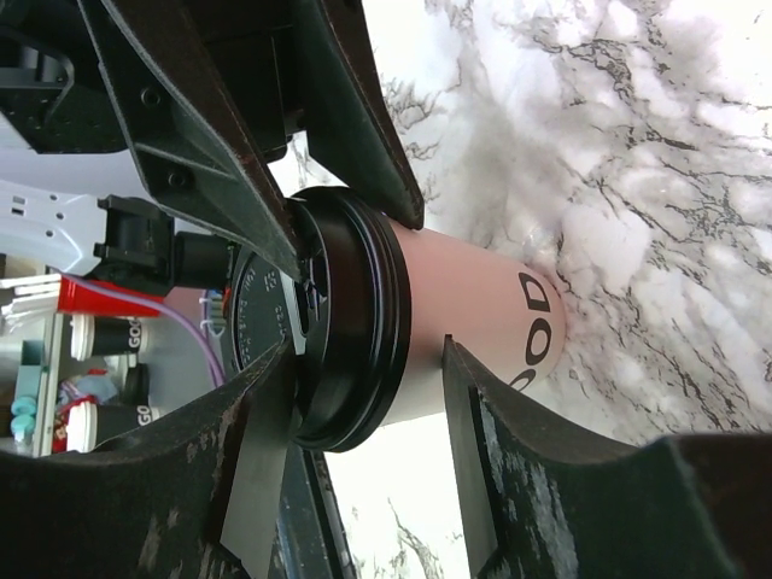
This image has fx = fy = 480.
Would you say the cup at [471, 302] is left or right of the gripper? -> Right
Is the gripper going to be short of the cup at [471, 302] even after moving 48 millimetres in the direction it points? Write 1 for yes and 0 for no. -> 0
